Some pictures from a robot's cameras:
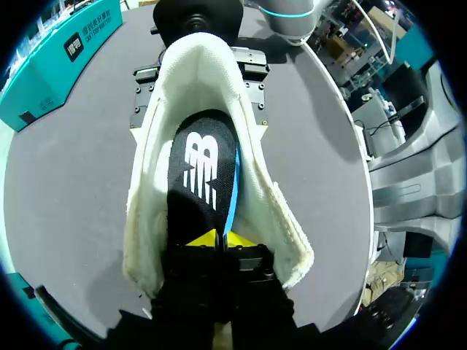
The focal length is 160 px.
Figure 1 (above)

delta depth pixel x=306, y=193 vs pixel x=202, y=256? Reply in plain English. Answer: Pixel x=306, y=193 sits 11.3 cm further back.
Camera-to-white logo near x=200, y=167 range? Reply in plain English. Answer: About 10.8 cm from the camera.
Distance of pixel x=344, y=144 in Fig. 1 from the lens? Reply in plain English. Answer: Approximately 23.9 cm.
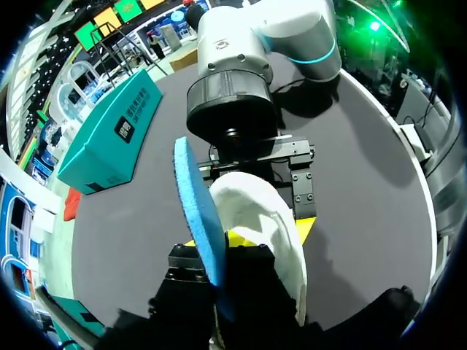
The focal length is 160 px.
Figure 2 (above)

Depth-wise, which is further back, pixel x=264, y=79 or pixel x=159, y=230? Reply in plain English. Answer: Pixel x=159, y=230 is farther.
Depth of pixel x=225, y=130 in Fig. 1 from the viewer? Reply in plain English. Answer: That's 10.9 cm.
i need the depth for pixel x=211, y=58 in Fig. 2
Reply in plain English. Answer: I'd say 13.6 cm.
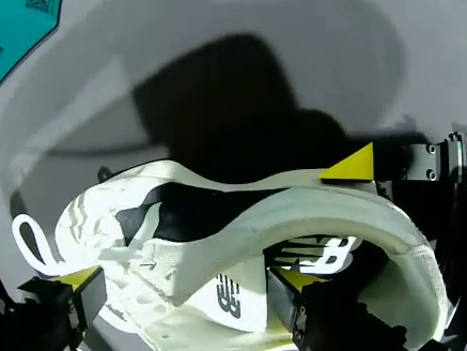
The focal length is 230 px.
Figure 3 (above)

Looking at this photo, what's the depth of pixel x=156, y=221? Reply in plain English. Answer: That's 11.3 cm.
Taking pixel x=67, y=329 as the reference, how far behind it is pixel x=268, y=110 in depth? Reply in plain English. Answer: 11.1 cm, approximately.
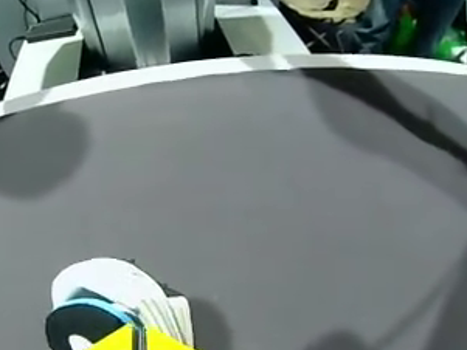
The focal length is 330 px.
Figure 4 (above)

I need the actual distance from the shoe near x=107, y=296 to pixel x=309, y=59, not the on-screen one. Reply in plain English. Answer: Somewhere around 43.3 cm.
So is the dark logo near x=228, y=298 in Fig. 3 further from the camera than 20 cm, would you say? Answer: No
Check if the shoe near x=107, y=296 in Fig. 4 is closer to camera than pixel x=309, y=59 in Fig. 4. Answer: Yes
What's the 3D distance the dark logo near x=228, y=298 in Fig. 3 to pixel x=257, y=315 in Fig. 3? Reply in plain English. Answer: Approximately 1.6 cm.
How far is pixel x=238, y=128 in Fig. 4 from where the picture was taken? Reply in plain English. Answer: Its depth is about 36.5 cm.
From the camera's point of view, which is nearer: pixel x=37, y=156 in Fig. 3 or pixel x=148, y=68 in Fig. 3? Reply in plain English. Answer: It looks like pixel x=148, y=68 in Fig. 3 is nearer.
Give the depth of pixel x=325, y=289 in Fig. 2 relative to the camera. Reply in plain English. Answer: About 12.1 cm from the camera.
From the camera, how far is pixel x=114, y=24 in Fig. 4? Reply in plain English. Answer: About 62.8 cm from the camera.
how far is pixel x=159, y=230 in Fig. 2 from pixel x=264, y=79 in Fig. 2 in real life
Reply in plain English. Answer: That's roughly 25.1 cm.
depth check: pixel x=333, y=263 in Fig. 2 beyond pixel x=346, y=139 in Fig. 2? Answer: No
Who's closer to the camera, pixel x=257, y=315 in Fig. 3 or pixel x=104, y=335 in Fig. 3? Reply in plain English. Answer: Pixel x=257, y=315 in Fig. 3 is nearer.
